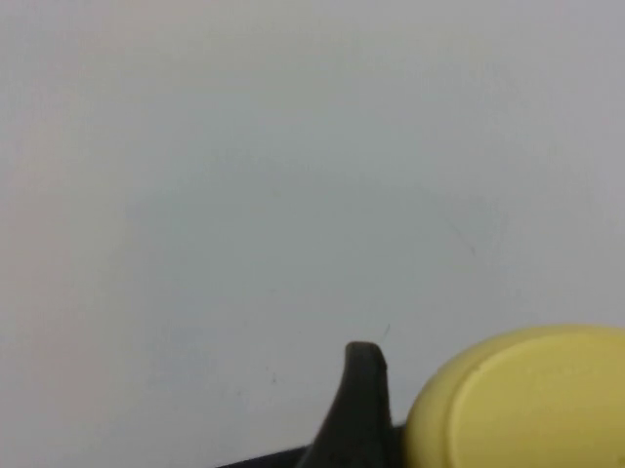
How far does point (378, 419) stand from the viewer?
0.283 ft

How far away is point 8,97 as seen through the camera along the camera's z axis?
0.325 m

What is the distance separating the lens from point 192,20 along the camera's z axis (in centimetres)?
32.8

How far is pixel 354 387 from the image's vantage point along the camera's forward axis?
0.094 metres

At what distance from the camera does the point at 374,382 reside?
9.6 cm
